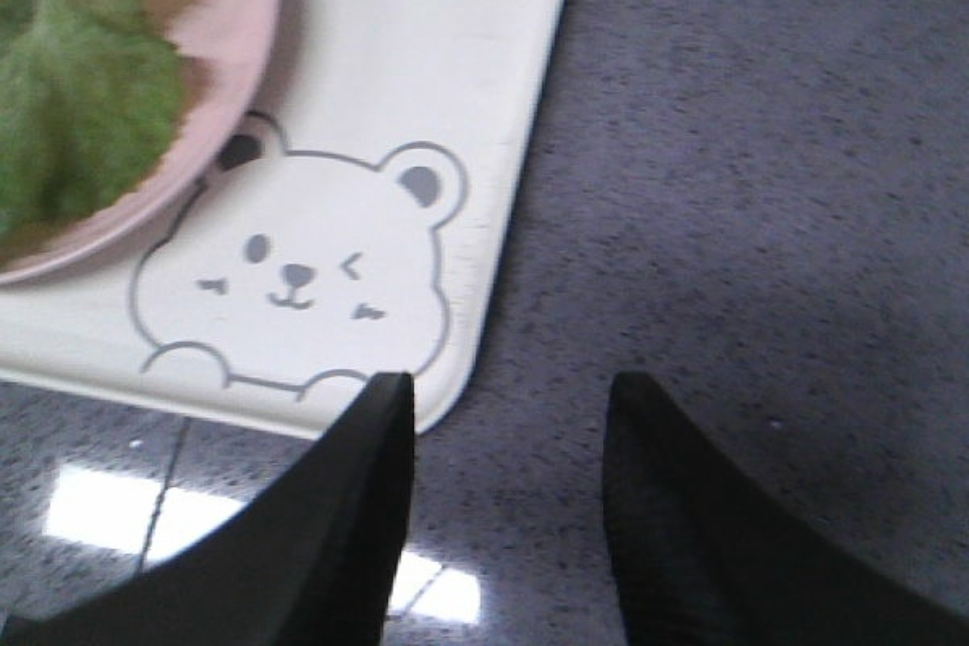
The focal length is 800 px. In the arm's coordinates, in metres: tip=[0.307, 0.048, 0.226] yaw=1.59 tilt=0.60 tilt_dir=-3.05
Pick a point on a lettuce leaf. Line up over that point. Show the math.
Lettuce leaf: pixel (89, 78)
Going straight down, the gripper lands at: (525, 423)
Error right in the image: about -0.156 m
Error up in the image: about 0.117 m
Image right, in the arm's axes = (cos(yaw), sin(yaw)) = (cos(1.59), sin(1.59)) = (-0.019, 1.000)
Image up, in the arm's axes = (-sin(yaw), cos(yaw)) = (-1.000, -0.019)
Move = error right * image right + error up * image up = -0.156 * (-0.019, 1.000) + 0.117 * (-1.000, -0.019) = (-0.114, -0.158) m
Goal = tip + move = (0.307, 0.048) + (-0.114, -0.158) = (0.193, -0.110) m
Distance to move = sqrt((-0.114)^2 + (-0.158)^2) = 0.195 m
Lined up before the move (within 0.02 m)? 0.195 >= 0.02, so no
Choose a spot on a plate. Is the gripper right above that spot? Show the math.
Plate: pixel (219, 7)
Going straight down, the gripper lands at: (525, 423)
Error right in the image: about -0.120 m
Error up in the image: about 0.154 m
Image right, in the arm's axes = (cos(yaw), sin(yaw)) = (cos(1.59), sin(1.59)) = (-0.019, 1.000)
Image up, in the arm's axes = (-sin(yaw), cos(yaw)) = (-1.000, -0.019)
Move = error right * image right + error up * image up = -0.120 * (-0.019, 1.000) + 0.154 * (-1.000, -0.019) = (-0.152, -0.123) m
Goal = tip + move = (0.307, 0.048) + (-0.152, -0.123) = (0.155, -0.075) m
Distance to move = sqrt((-0.152)^2 + (-0.123)^2) = 0.196 m
Lined up (within 0.02 m)? 0.196 >= 0.02, so no
